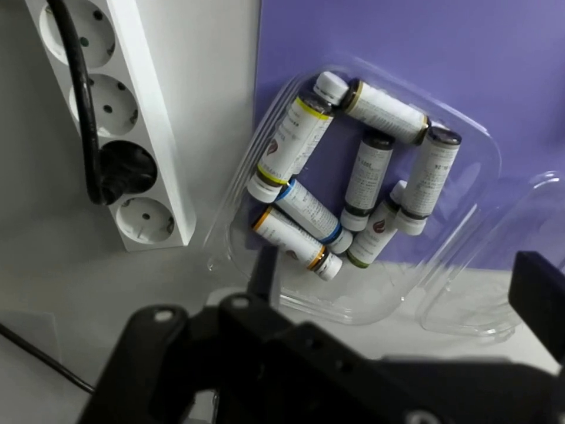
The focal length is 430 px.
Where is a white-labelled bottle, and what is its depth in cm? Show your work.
Pixel: (439, 149)
Endpoints: (405, 232), (447, 128)
Apparent size = sqrt((447 - 405)^2 + (232 - 128)^2) = 112 px
Physical size: about 8.0 cm
Depth = focal length * physical size / apparent size = 430 * 8.0 / 112 = 30.7 cm
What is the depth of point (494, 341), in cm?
45.3
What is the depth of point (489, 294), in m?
0.417
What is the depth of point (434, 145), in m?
0.288
